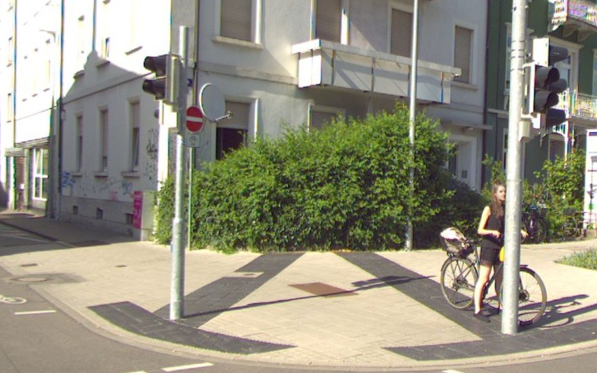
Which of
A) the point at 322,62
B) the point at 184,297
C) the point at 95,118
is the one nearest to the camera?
the point at 184,297

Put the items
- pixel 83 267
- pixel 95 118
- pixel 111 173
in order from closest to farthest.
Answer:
pixel 83 267 → pixel 111 173 → pixel 95 118

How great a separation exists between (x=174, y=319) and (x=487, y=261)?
13.0ft

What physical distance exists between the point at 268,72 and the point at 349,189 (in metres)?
5.51

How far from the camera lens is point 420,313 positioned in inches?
342

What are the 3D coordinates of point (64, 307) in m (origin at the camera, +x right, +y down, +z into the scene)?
(-3.12, 1.58, 9.49)

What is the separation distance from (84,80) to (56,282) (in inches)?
575

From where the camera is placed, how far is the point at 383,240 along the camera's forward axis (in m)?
15.7

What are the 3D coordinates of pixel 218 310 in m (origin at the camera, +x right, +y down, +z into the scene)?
(-1.01, 1.54, 8.89)

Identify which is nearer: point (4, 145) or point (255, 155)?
point (255, 155)

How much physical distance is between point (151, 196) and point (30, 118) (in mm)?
18002

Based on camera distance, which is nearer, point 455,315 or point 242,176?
point 455,315

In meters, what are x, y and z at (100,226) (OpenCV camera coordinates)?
(-6.33, 1.26, 22.77)

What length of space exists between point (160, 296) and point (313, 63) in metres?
10.7

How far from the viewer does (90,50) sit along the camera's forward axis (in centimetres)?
2449

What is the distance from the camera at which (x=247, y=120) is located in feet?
63.0

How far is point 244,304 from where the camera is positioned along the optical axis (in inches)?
366

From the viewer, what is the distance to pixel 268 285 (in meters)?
10.7

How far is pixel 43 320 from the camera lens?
847cm

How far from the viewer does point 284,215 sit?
1508cm

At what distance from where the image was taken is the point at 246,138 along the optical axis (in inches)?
761

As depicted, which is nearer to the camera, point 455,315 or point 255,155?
point 455,315

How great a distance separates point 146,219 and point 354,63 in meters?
7.13
